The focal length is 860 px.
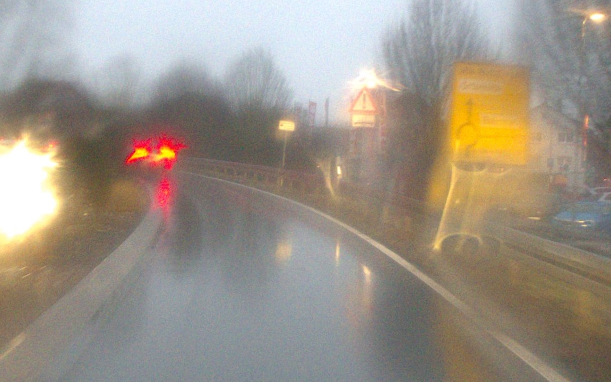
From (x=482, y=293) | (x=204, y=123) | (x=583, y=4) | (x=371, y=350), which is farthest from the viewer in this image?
(x=204, y=123)

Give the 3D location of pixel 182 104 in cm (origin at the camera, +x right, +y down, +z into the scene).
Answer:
(-842, -561, 5825)

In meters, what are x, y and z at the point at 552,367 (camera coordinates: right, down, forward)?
(1.79, 1.22, 6.28)

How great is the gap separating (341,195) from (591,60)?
964cm

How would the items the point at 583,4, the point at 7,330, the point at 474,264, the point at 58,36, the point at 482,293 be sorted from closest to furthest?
the point at 7,330
the point at 58,36
the point at 482,293
the point at 474,264
the point at 583,4

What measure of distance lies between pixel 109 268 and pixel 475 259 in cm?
548

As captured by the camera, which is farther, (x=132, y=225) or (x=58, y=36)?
(x=132, y=225)

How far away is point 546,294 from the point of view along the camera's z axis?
30.7 ft

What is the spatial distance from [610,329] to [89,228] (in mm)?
8808

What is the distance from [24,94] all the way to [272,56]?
141 feet

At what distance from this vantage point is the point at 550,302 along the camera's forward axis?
9095 mm

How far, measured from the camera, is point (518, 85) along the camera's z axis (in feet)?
50.0

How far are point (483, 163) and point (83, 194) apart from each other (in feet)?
23.3

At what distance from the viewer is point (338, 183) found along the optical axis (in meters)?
21.6

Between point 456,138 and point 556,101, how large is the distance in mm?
1857

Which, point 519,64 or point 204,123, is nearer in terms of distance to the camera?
point 519,64

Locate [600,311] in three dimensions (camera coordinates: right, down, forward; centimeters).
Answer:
(279, 108, 820)

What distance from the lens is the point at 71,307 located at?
7625mm

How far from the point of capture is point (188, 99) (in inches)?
2302

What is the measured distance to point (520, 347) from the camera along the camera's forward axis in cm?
693

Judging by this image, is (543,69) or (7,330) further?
(543,69)

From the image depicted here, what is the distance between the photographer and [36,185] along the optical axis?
7.47 metres

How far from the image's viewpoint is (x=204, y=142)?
60.2m
